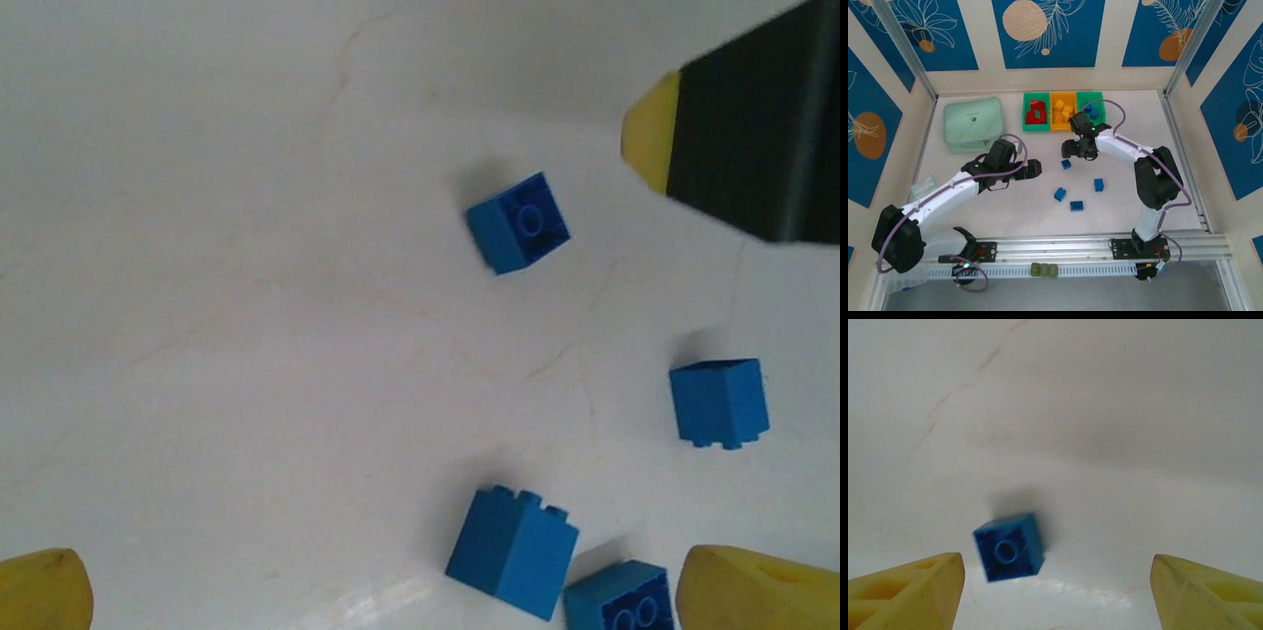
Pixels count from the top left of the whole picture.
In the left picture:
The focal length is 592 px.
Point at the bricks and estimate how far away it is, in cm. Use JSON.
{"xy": [512, 551], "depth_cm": 22.2}
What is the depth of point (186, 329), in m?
0.20
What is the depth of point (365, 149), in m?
0.24
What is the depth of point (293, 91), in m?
0.22
